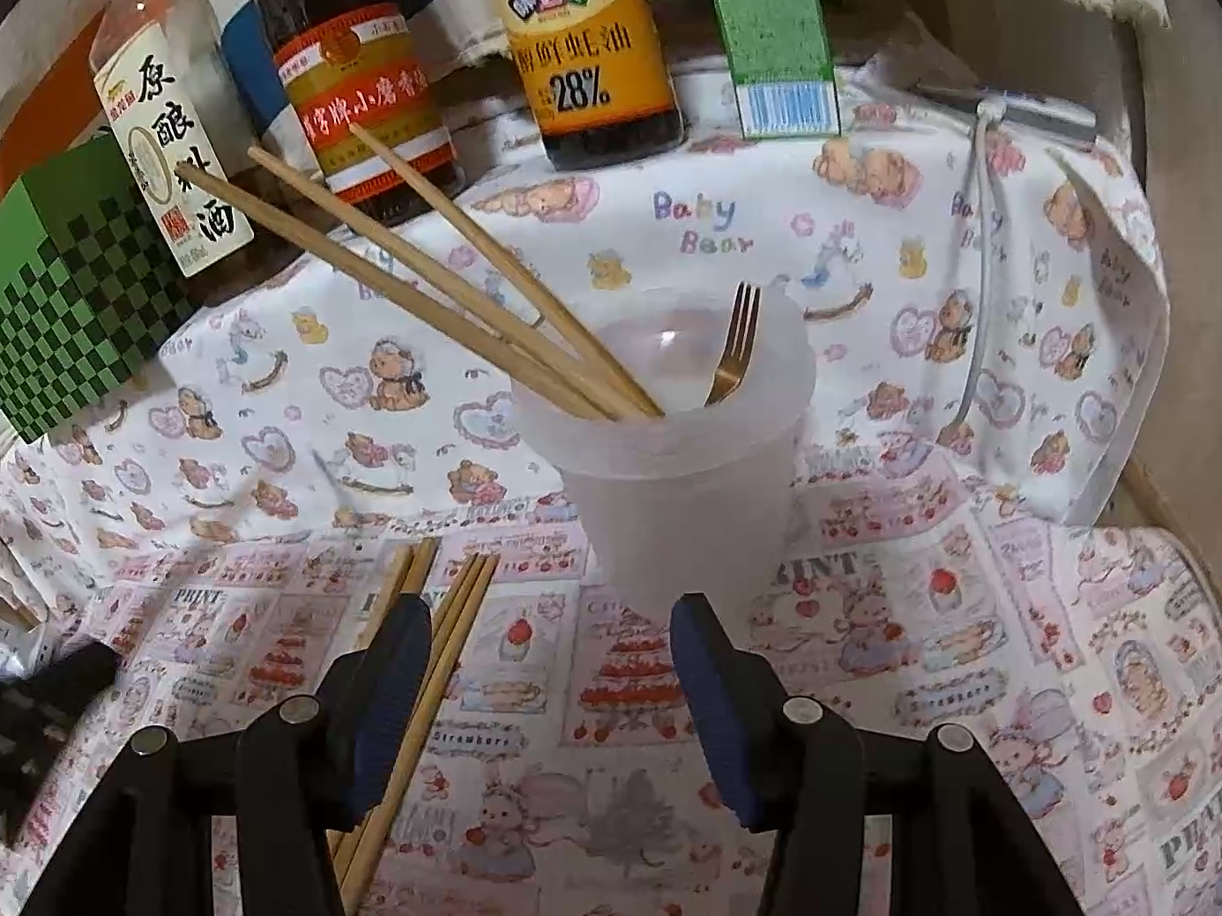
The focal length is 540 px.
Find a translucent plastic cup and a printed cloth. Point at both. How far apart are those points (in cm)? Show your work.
Translucent plastic cup: pixel (686, 501), depth ≈ 14.6 cm
Printed cloth: pixel (563, 859), depth ≈ 14.1 cm
Offset in the image plane ≈ 12.2 cm
Depth offset = 14.6 − 14.1 = 0.5 cm
Total distance = √(offset in the image plane² + depth offset²) = √(12.2² + 0.5²) = 12.2 cm
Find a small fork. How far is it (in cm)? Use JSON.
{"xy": [735, 357], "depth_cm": 18.6}
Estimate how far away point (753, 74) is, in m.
0.16
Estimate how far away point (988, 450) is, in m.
0.22
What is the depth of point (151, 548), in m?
0.35
